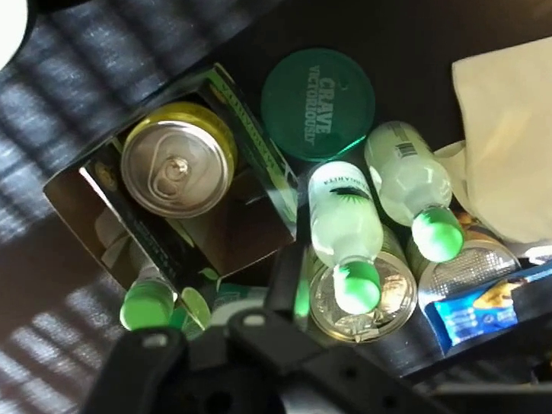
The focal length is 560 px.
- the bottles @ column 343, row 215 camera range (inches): 14.2
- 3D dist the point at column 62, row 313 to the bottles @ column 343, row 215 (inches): 11.0
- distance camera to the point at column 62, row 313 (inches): 19.9
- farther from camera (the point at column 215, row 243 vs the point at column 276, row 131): point at column 276, row 131
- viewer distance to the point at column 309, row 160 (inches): 17.3
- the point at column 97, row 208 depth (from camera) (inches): 15.2
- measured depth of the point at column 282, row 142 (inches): 17.1
